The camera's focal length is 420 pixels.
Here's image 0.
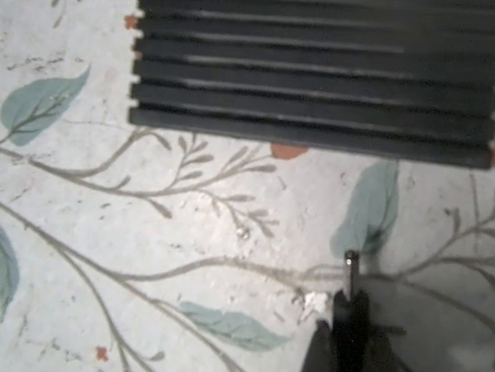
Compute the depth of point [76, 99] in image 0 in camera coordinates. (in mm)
125
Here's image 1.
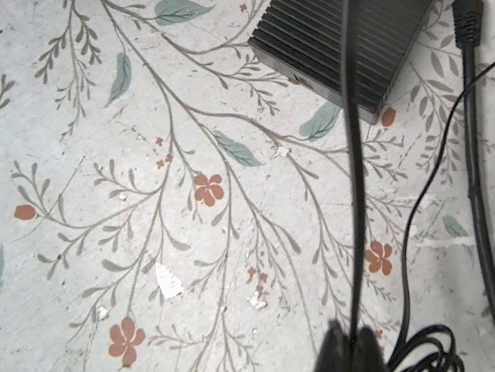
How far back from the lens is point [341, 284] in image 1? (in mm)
203
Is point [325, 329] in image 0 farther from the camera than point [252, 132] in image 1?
no
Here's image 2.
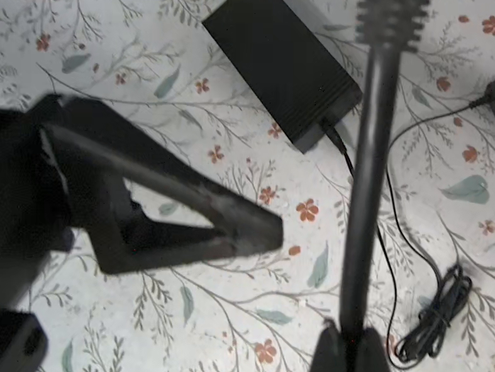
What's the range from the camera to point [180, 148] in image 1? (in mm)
226
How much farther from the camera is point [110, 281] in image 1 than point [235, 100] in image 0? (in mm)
158
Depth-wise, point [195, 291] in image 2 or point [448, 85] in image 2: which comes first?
point [448, 85] in image 2
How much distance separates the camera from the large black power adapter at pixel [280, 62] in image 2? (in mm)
334
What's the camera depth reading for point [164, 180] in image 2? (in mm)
149
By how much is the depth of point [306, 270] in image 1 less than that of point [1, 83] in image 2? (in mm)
287
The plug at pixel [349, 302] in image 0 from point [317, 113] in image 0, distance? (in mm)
46
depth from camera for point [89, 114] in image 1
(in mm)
240
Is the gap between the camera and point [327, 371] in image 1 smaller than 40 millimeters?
no
